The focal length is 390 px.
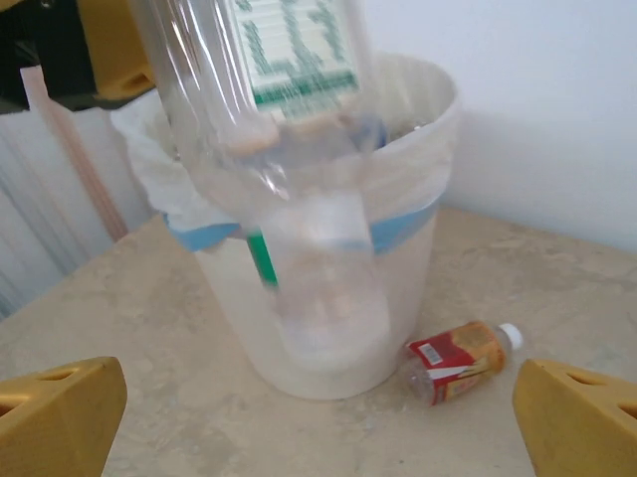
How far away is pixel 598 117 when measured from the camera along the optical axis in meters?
0.489

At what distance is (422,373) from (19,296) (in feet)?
2.177

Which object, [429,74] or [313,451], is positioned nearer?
[429,74]

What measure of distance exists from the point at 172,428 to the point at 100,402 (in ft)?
1.293

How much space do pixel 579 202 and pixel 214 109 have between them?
2.016ft

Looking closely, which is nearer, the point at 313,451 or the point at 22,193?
the point at 313,451

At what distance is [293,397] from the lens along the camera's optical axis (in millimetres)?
437

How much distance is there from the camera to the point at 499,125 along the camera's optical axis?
0.565m

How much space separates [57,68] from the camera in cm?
11.8

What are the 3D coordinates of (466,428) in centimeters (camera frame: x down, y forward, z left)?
(19.3, 39.0, -15.0)

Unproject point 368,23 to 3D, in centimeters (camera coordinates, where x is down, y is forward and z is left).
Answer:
(-32.2, 58.9, -8.0)

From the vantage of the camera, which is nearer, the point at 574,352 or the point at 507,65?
the point at 574,352

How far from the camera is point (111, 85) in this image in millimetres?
128

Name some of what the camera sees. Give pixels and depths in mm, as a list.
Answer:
- tabletop (557, 288): 514 mm
- round cream-white blue-taped bin (234, 318): 368 mm

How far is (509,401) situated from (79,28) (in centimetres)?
46.2

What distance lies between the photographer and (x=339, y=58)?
9.9 cm

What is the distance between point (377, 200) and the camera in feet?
0.787

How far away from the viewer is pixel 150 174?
259mm
